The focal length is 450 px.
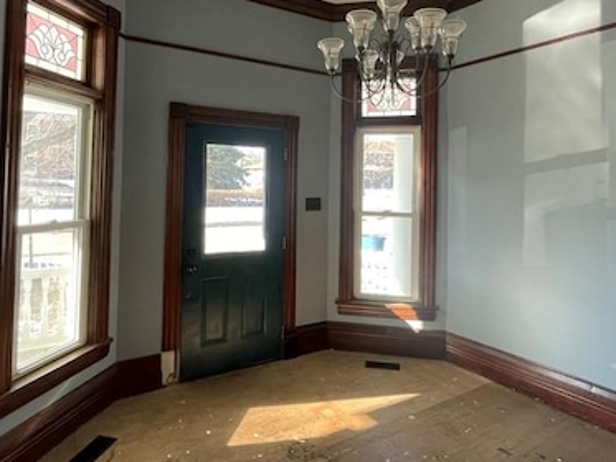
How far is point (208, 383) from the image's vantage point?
353 centimetres

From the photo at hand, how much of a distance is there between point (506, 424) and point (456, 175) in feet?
6.03

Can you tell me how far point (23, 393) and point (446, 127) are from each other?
136 inches

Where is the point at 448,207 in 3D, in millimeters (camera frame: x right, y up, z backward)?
(1196, 228, -3878)

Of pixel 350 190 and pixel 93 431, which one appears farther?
pixel 350 190

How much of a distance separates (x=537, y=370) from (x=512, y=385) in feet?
0.77

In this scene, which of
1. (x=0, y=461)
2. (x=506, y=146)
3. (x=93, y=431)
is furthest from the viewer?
(x=506, y=146)

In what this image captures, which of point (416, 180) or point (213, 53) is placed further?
point (416, 180)

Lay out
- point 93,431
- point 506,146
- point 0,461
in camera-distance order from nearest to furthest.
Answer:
point 0,461 → point 93,431 → point 506,146

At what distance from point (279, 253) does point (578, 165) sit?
90.4 inches

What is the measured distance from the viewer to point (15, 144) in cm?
221

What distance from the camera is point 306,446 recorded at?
275 cm

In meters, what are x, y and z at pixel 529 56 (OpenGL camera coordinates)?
(1.63, 1.29, -3.20)

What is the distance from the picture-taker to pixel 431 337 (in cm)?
402

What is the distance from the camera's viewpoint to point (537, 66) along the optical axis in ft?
10.3

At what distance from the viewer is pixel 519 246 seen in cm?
341

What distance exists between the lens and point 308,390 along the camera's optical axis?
3445 mm

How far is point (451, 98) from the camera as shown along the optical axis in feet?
12.4

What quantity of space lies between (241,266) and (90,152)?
1.45 m

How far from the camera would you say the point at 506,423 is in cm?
304

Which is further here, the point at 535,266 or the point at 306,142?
the point at 306,142

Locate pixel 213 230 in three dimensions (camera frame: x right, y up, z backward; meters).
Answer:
(-0.74, 0.03, -3.57)

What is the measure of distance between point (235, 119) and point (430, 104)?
1.68 metres
